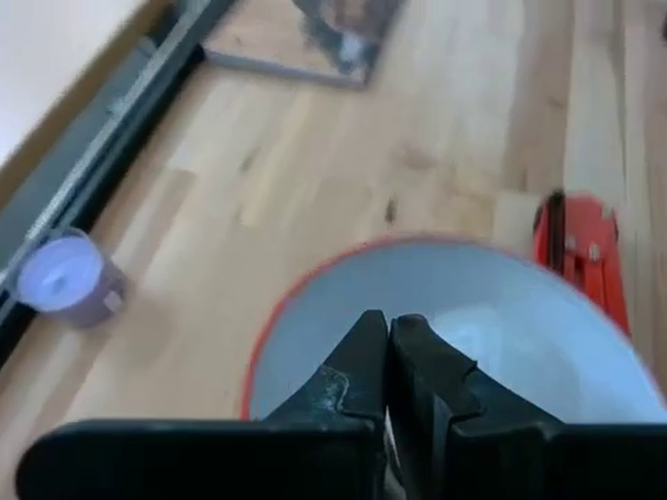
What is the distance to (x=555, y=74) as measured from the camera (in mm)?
375

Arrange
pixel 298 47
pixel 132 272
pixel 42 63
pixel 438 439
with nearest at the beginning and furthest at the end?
pixel 438 439 → pixel 132 272 → pixel 298 47 → pixel 42 63

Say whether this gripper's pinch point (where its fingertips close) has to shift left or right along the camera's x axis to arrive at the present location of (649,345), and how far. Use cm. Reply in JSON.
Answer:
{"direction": "right", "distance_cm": 17.3}

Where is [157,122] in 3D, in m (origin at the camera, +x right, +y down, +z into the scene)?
(-0.143, -0.103, 0.371)

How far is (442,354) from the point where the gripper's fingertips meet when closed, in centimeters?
3.2

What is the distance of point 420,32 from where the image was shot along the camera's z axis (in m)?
0.413

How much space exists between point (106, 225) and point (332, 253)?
0.165 meters

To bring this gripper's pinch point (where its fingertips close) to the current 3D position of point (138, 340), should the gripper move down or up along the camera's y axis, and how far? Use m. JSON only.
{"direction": "down", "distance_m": 0.036}

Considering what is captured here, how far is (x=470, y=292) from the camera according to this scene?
159 mm

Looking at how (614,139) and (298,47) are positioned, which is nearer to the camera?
(614,139)

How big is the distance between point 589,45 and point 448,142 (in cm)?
17.7

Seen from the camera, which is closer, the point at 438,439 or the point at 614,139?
the point at 438,439

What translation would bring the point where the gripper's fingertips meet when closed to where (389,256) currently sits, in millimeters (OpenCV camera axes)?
(6, -18, 51)

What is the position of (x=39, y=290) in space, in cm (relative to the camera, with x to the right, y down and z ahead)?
(-16.8, 2.4, 26.1)

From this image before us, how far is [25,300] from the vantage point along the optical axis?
256 mm

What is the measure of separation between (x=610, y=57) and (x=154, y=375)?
0.437m

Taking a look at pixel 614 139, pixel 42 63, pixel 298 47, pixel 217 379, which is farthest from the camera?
pixel 42 63

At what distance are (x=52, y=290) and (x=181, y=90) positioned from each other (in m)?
0.208

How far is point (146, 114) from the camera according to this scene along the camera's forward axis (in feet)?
1.189

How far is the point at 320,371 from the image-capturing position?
73 mm

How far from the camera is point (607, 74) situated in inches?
14.61

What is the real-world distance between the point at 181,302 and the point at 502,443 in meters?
0.273

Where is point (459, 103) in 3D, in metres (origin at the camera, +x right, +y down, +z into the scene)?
(0.103, -0.119, 0.364)

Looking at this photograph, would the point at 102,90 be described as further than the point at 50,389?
Yes

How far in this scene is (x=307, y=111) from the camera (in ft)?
1.214

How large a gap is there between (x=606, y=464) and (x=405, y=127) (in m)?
0.342

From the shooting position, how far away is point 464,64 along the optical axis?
38.7 centimetres
